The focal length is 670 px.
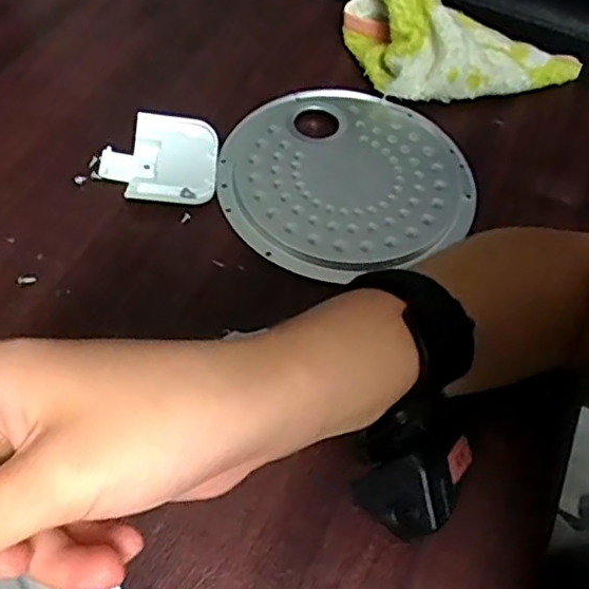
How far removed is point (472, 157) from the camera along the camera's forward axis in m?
0.51

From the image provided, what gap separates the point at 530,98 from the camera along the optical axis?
53.6 cm

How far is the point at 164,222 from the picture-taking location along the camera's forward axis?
1.475 ft

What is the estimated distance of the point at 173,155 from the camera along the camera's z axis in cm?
47.6

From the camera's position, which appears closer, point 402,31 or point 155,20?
point 402,31

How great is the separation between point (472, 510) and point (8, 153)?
0.39m

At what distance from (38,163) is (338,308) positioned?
0.32 m

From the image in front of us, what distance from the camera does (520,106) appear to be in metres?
0.54

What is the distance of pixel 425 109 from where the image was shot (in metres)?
0.53

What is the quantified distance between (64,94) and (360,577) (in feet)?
1.35

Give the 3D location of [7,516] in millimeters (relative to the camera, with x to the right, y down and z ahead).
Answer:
(-75, 58, 178)

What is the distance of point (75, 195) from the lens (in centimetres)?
46.1

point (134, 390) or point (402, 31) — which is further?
point (402, 31)

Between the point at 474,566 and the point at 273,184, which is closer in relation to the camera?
the point at 474,566

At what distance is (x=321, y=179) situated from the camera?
0.47 meters

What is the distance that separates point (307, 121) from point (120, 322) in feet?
0.71

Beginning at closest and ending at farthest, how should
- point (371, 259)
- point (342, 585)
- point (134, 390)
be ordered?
point (134, 390) < point (342, 585) < point (371, 259)

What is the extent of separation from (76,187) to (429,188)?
250 mm

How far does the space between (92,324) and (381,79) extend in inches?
11.75

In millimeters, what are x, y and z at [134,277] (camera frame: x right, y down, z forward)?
(-103, -11, 432)

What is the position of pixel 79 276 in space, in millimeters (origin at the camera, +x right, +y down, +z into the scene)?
(-136, -12, 426)

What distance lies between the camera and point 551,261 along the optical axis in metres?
0.33

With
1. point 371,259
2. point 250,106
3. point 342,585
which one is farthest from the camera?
point 250,106
